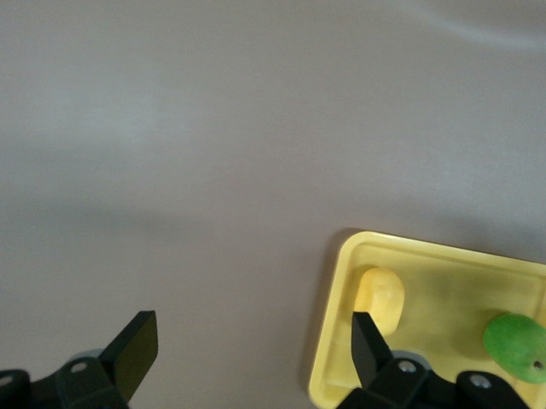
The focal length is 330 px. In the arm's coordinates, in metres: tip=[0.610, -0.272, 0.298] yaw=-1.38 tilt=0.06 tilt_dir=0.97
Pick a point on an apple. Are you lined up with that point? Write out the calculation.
Apple: pixel (514, 341)
Going straight down, the gripper lands at: (278, 242)
Gap right in the picture ≈ 0.291 m
Gap up in the picture ≈ -0.116 m
Picture right, in the arm's axes = (cos(yaw), sin(yaw)) = (cos(-1.38), sin(-1.38)) = (0.190, -0.982)
Picture up, in the arm's axes = (-sin(yaw), cos(yaw)) = (0.982, 0.190)
Move = gap right * picture right + gap up * picture up = 0.291 * (0.190, -0.982) + (-0.116) * (0.982, 0.190) = (-0.059, -0.308) m
New position = tip + move = (0.610, -0.272) + (-0.059, -0.308) = (0.551, -0.580) m
Distance to move = sqrt((-0.059)^2 + (-0.308)^2) = 0.314 m
Lined up (within 0.02 m)? 0.314 >= 0.02, so no
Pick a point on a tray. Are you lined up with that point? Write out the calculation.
Tray: pixel (335, 280)
Going straight down, the gripper lands at: (278, 242)
Gap right in the picture ≈ 0.079 m
Gap up in the picture ≈ -0.052 m
Picture right, in the arm's axes = (cos(yaw), sin(yaw)) = (cos(-1.38), sin(-1.38)) = (0.190, -0.982)
Picture up, in the arm's axes = (-sin(yaw), cos(yaw)) = (0.982, 0.190)
Move = gap right * picture right + gap up * picture up = 0.079 * (0.190, -0.982) + (-0.052) * (0.982, 0.190) = (-0.036, -0.087) m
New position = tip + move = (0.610, -0.272) + (-0.036, -0.087) = (0.574, -0.359) m
Distance to move = sqrt((-0.036)^2 + (-0.087)^2) = 0.094 m
Lined up (within 0.02 m)? 0.094 >= 0.02, so no
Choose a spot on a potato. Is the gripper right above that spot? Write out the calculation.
Potato: pixel (379, 299)
Going straight down, the gripper lands at: (278, 242)
Gap right in the picture ≈ 0.134 m
Gap up in the picture ≈ -0.072 m
Picture right, in the arm's axes = (cos(yaw), sin(yaw)) = (cos(-1.38), sin(-1.38)) = (0.190, -0.982)
Picture up, in the arm's axes = (-sin(yaw), cos(yaw)) = (0.982, 0.190)
Move = gap right * picture right + gap up * picture up = 0.134 * (0.190, -0.982) + (-0.072) * (0.982, 0.190) = (-0.045, -0.145) m
New position = tip + move = (0.610, -0.272) + (-0.045, -0.145) = (0.565, -0.417) m
Distance to move = sqrt((-0.045)^2 + (-0.145)^2) = 0.152 m
Lined up (within 0.02 m)? 0.152 >= 0.02, so no
